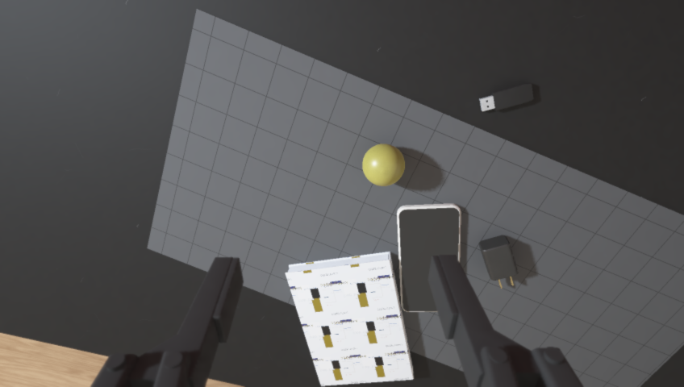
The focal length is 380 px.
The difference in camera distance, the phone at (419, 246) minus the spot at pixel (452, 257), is twenty-nine centimetres.
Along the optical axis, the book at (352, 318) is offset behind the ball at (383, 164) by ten centimetres.
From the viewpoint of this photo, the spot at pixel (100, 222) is forty-seven centimetres away.
